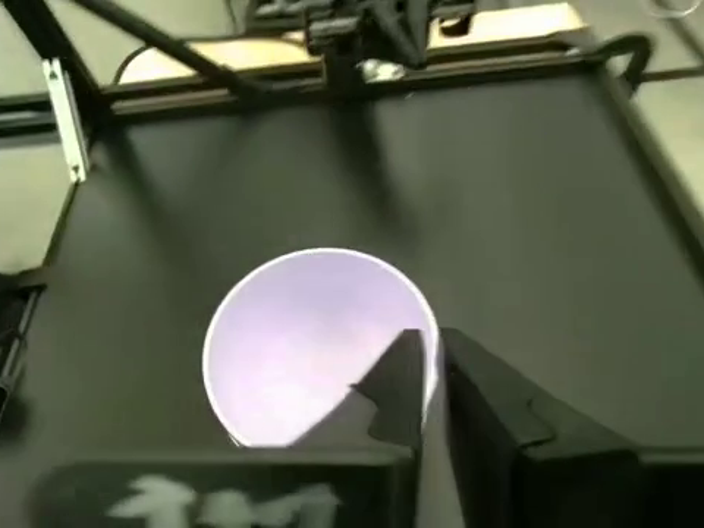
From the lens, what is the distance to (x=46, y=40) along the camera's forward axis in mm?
586

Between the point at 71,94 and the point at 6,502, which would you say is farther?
the point at 71,94

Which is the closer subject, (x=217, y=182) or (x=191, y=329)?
(x=191, y=329)

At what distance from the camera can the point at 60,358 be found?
1.602 ft

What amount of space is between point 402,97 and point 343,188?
0.588 ft

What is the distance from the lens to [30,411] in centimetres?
46.1

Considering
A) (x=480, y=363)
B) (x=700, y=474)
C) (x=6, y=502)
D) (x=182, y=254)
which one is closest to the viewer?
(x=700, y=474)

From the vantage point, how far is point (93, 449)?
0.435 metres

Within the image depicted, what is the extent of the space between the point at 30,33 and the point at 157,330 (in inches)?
15.48

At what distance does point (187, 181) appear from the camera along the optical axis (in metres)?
0.606

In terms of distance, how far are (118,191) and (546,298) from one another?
0.524 meters

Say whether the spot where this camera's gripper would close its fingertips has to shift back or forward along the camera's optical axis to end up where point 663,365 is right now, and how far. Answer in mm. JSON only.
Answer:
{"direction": "forward", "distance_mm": 307}

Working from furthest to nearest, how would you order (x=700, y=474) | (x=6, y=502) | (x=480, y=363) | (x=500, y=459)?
(x=6, y=502)
(x=480, y=363)
(x=500, y=459)
(x=700, y=474)

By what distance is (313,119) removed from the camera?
645 millimetres

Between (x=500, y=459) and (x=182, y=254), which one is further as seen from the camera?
(x=182, y=254)

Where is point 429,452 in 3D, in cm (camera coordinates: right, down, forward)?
(6.7, 16.2, 40.1)

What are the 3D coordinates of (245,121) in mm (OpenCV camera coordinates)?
(-144, -195, 656)

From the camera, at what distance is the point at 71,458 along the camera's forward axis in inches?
17.02

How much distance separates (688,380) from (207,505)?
493 millimetres

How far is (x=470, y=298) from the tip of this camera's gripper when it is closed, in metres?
0.381

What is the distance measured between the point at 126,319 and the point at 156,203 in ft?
0.516

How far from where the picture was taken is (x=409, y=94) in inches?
25.73

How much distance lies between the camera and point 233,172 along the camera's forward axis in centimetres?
60.6

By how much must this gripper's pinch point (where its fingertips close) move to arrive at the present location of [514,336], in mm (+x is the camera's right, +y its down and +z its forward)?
(139, 51, 339)

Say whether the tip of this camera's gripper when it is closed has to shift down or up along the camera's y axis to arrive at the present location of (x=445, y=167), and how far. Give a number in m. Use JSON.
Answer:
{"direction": "up", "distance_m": 0.136}

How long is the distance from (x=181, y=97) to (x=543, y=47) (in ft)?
1.723

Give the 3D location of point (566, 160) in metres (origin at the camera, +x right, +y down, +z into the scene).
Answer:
(0.262, -0.126, 0.559)
